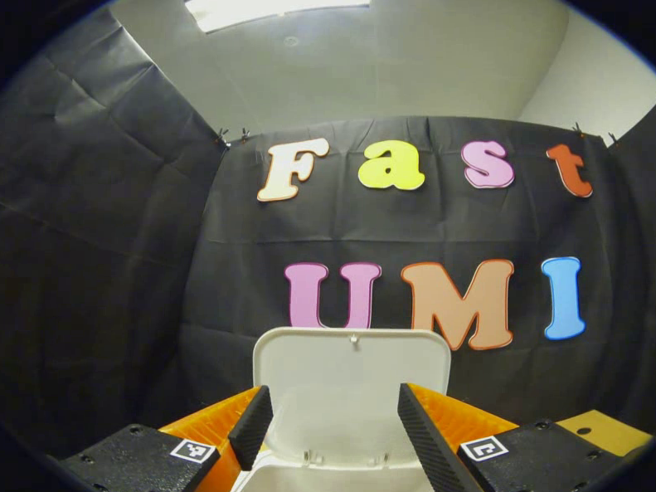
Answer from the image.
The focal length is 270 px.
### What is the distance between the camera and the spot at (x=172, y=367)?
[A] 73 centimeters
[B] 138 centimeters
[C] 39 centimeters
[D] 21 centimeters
[A] 73 centimeters

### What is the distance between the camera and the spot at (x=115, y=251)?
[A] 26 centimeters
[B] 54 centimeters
[B] 54 centimeters

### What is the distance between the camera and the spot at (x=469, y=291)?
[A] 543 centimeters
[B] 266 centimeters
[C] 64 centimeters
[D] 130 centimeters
[C] 64 centimeters

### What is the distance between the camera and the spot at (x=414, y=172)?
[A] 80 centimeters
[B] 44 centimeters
[A] 80 centimeters

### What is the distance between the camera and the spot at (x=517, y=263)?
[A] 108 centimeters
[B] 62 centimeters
[B] 62 centimeters

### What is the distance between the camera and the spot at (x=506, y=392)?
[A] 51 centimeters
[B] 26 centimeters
[A] 51 centimeters

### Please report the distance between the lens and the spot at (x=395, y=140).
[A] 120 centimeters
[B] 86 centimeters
[B] 86 centimeters

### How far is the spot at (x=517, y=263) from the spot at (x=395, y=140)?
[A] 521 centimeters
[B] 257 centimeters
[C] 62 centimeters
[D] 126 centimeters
[C] 62 centimeters

